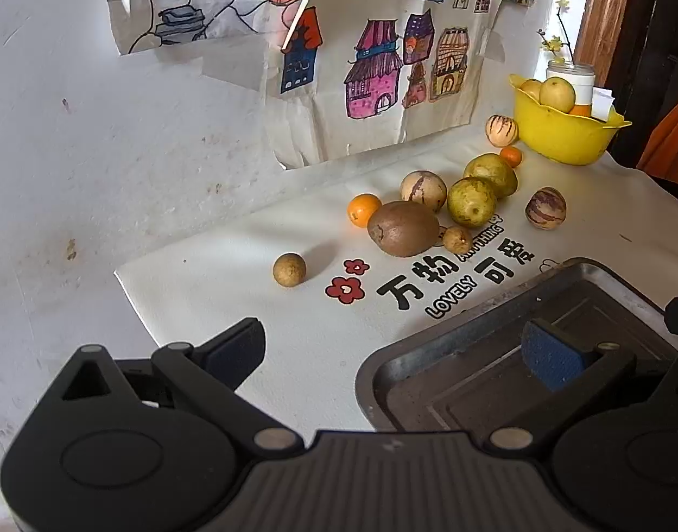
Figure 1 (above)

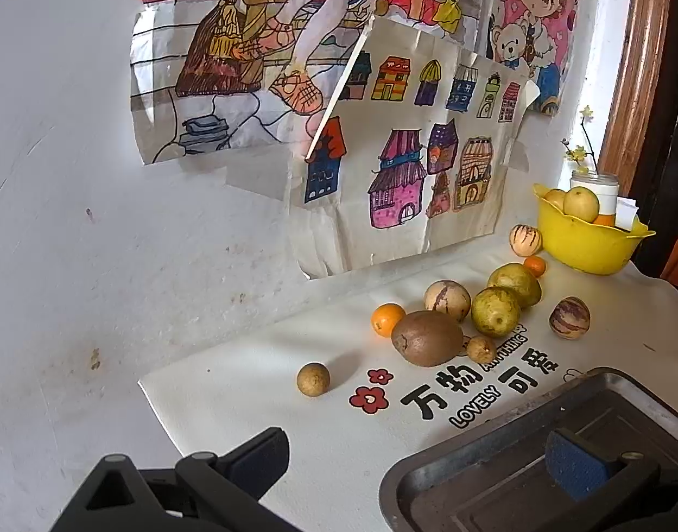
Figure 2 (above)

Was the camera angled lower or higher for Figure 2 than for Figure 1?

higher

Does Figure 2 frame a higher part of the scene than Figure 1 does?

yes

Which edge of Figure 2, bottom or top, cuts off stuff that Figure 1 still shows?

bottom

